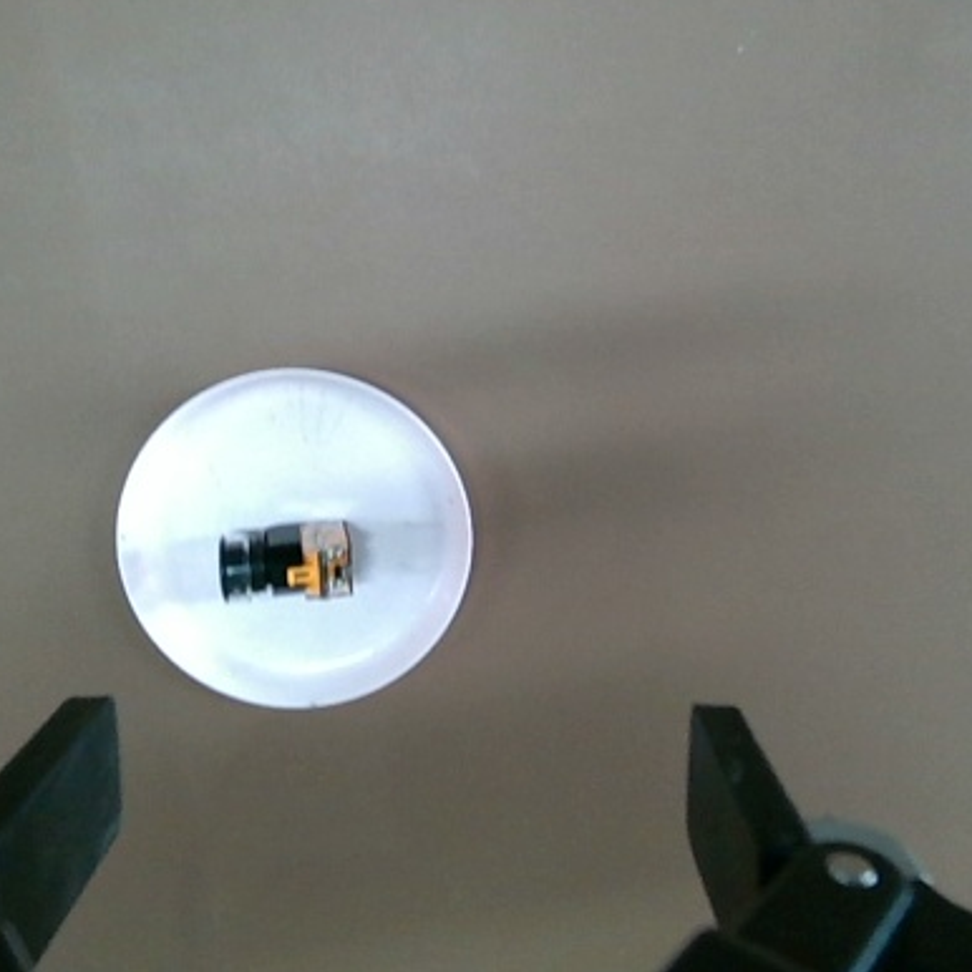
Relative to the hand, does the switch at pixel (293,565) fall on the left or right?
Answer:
Left
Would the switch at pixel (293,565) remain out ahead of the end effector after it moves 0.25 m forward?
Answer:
Yes
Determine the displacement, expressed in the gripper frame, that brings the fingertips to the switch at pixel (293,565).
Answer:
0.079 m to the left / 0.075 m down / 0.324 m forward
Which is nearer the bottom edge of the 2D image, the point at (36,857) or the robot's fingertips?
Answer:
The point at (36,857)
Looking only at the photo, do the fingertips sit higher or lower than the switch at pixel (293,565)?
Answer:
Lower
